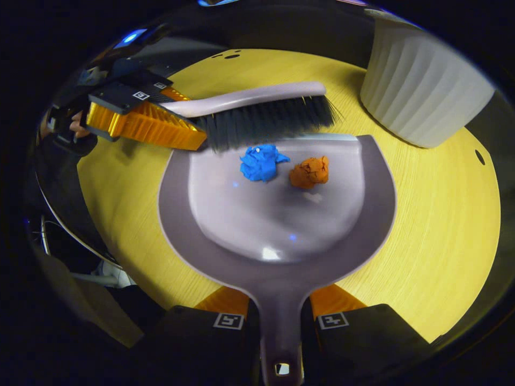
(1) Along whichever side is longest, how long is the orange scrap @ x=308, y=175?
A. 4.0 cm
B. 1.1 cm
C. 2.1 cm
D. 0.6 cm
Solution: A.
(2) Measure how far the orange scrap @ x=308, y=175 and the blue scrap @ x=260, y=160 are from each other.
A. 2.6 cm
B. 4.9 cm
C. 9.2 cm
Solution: B.
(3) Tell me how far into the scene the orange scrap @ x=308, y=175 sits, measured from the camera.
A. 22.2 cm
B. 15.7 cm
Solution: B.
